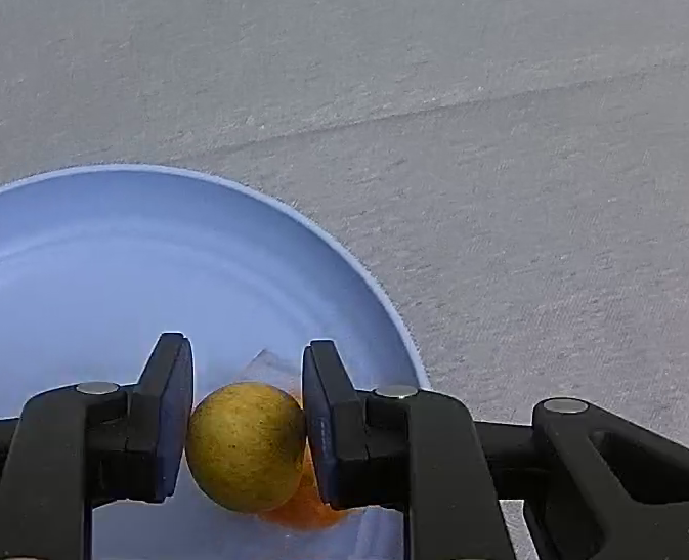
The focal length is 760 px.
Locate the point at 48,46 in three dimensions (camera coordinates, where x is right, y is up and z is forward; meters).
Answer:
(-0.131, 0.103, 0.312)

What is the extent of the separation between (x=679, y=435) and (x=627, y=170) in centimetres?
10.6

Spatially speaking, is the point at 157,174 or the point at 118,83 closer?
the point at 157,174

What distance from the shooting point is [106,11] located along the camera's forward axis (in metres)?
0.321

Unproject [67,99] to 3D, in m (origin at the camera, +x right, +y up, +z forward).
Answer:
(-0.115, 0.074, 0.298)

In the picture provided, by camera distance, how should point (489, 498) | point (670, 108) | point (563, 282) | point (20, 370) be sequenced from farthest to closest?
point (670, 108) → point (563, 282) → point (20, 370) → point (489, 498)

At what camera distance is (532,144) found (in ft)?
0.942

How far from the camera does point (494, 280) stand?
259mm

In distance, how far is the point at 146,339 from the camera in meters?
0.239

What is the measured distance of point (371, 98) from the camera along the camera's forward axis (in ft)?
0.977

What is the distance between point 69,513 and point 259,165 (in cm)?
22.3

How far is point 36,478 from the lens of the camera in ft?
0.243

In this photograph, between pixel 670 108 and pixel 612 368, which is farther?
pixel 670 108

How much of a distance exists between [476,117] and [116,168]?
0.456ft

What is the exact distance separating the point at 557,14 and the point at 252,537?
0.252 meters

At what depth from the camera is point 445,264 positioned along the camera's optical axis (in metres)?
0.262

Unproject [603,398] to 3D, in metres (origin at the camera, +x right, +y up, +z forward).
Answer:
(0.084, -0.040, 0.237)

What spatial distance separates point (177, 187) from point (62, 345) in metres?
0.065

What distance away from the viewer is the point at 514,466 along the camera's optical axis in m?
0.095

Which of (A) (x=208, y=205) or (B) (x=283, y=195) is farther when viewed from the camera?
(B) (x=283, y=195)

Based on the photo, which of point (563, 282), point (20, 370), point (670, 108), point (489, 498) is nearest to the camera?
point (489, 498)

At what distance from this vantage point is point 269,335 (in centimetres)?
24.1

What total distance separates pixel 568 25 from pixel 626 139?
0.215 feet
